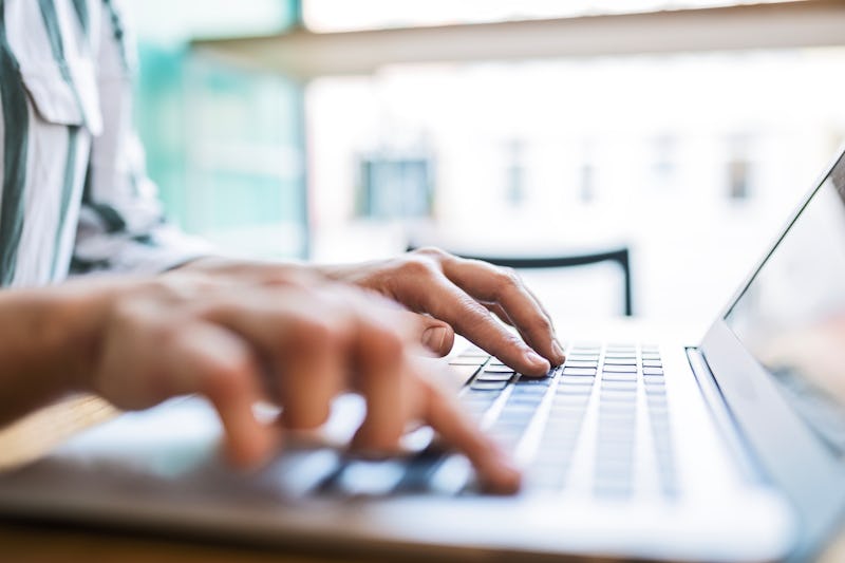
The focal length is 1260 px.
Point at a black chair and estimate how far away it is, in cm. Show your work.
Location: (566, 263)
Edge pixels: (408, 246), (630, 271)
Span in pixels = sqrt((630 - 408)^2 + (271 - 246)^2) = 223 px
Real span: about 38.0 cm
Distance = focal length * real span / span in pixels = 1260 * 38.0 / 223 = 214.7 cm
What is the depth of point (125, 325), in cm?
74.9
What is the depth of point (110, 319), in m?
0.763
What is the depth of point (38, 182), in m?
1.398
